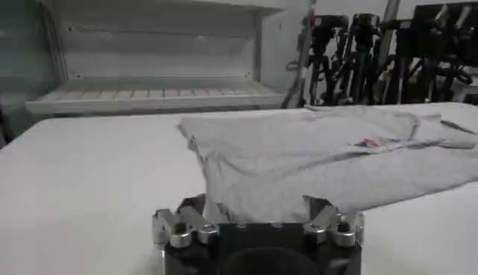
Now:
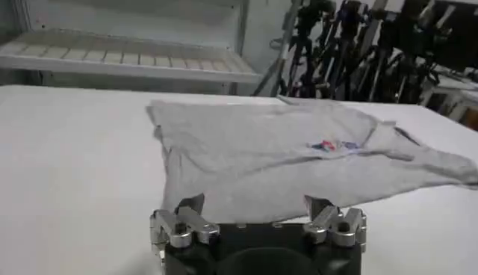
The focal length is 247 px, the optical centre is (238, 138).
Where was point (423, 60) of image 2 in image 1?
[448, 64]
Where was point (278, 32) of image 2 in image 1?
[294, 55]
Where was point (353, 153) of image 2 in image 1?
[402, 147]
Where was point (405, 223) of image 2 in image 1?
out of view
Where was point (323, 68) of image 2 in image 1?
[343, 83]
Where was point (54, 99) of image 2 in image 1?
[90, 126]
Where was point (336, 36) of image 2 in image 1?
[352, 50]
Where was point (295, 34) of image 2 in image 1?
[311, 53]
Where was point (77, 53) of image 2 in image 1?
[108, 94]
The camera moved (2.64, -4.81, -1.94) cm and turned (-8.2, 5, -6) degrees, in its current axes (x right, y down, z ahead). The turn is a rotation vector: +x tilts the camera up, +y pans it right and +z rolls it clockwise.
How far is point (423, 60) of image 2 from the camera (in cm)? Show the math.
Same point in image 1: (448, 64)
Lens distortion: small
With the camera's turn undone = (448, 64) rotated by (8.2, -5, 6) degrees = (430, 52)
Parallax in y = 52 − 60 = -8 px, too small to triangulate
Estimated depth ≈ 142.1 cm
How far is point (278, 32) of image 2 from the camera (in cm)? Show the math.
Same point in image 1: (294, 55)
Lens distortion: small
With the camera's turn undone = (294, 55) rotated by (8.2, -5, 6) degrees = (285, 21)
Parallax in y = 21 − 32 = -11 px
Pixels from centre = 21 − 138 = -117 px
Depth = (focal length × move down − pixels from centre × move ahead) / parallax = (247 × (-4.81) − (-117) × (-1.94)) / (-11) = (-1188.07 − 226.98) / (-11) = -1415.05 / (-11) = 128.6 cm
